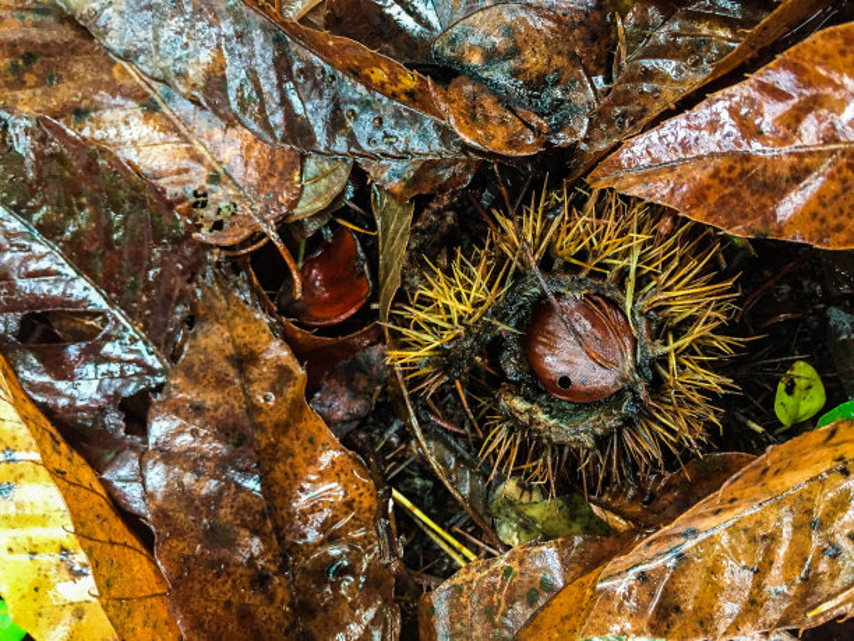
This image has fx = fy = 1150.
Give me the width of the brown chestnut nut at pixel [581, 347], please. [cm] Approximately 2.5 cm.
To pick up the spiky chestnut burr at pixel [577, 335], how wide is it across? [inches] I'd estimate 2.9 in.
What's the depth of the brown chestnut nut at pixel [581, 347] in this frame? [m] It's roughly 0.248 m from the lens.
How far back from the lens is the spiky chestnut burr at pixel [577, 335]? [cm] It's 24.5 cm away.
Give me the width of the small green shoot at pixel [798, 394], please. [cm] The small green shoot at pixel [798, 394]: about 1.1 cm.
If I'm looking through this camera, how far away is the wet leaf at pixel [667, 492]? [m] 0.259 m from the camera.
